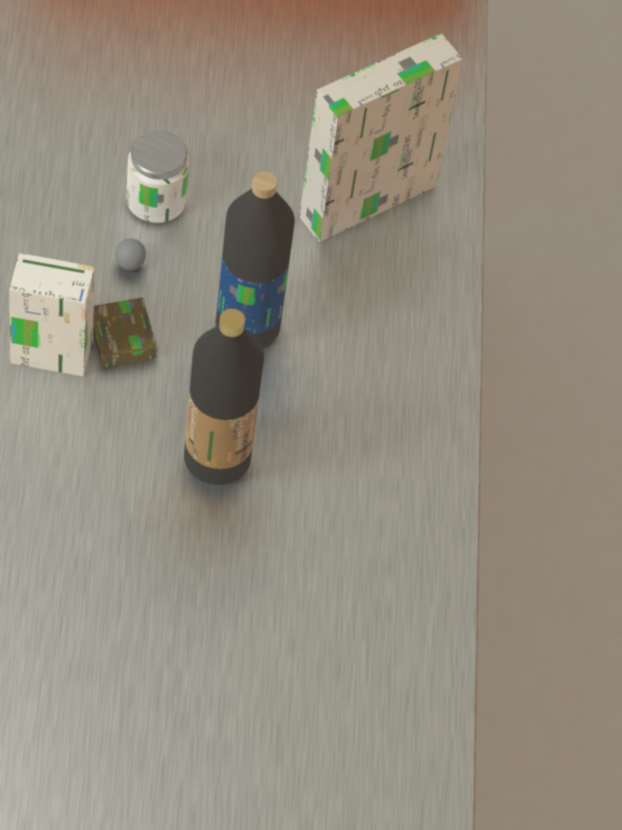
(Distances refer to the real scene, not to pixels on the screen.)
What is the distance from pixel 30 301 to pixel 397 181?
575mm

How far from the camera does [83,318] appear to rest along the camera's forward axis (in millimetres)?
3308

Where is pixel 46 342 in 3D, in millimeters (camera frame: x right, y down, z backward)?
(-343, -94, -3366)

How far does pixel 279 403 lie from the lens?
3424 mm

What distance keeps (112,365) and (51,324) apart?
0.132 m

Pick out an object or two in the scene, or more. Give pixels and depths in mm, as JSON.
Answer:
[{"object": "ball", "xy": [130, 254], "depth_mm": 3486}, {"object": "jar", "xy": [157, 176], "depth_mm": 3478}]

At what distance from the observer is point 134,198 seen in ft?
11.604

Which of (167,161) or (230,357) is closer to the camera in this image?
(230,357)

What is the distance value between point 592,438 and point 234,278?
1.128 metres

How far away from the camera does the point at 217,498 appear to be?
333.7cm

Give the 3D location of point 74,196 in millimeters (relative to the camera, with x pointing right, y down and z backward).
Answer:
(-326, -301, -3578)

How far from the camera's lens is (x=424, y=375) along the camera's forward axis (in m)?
3.468

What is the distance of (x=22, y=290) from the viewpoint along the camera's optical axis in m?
3.280

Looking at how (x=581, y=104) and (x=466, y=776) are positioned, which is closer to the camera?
(x=466, y=776)

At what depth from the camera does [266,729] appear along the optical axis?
3.165 meters

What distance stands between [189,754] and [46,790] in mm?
177

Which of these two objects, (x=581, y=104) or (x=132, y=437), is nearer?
(x=132, y=437)

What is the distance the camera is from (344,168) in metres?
3.455
